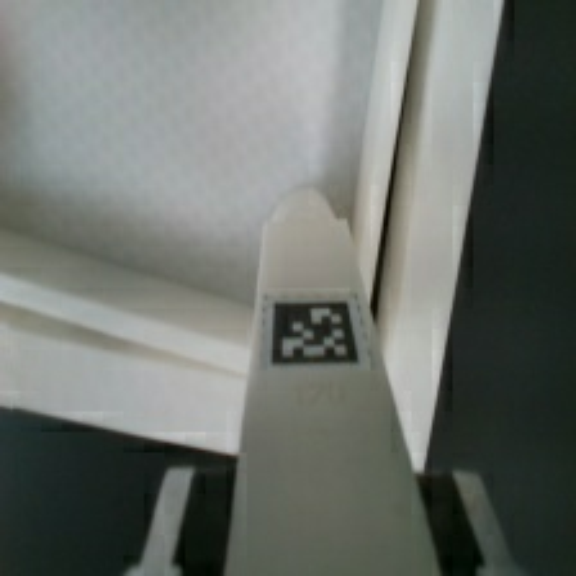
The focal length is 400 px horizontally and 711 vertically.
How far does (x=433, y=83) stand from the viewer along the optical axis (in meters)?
0.143

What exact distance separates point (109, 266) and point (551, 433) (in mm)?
219

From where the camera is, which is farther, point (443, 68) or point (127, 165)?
point (127, 165)

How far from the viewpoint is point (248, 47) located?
6.56 inches

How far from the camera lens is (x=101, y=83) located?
16.9 centimetres

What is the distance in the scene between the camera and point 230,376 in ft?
0.547

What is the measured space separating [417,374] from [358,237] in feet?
0.129

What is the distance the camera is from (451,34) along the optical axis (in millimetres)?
140

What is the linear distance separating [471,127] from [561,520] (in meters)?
0.147

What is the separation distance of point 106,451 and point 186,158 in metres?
0.096

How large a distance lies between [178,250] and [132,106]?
0.128ft

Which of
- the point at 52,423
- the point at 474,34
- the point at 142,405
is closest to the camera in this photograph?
the point at 474,34

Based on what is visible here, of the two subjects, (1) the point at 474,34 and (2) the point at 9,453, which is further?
(2) the point at 9,453

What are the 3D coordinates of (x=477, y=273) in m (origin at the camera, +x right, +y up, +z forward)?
(0.085, 0.002, 0.187)

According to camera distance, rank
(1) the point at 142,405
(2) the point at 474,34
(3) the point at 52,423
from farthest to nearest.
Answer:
1. (3) the point at 52,423
2. (1) the point at 142,405
3. (2) the point at 474,34

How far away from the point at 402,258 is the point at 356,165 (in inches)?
1.33

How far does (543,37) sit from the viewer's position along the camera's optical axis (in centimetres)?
16.7

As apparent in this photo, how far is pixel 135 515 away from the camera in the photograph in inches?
8.38

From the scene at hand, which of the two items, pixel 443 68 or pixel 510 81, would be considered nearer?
pixel 443 68

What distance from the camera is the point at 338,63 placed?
16.8 cm

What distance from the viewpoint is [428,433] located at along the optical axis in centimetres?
17.1

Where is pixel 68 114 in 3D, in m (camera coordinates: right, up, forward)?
(-0.094, 0.040, 0.171)

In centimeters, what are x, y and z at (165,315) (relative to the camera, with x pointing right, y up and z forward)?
(-5.3, -0.7, 17.0)
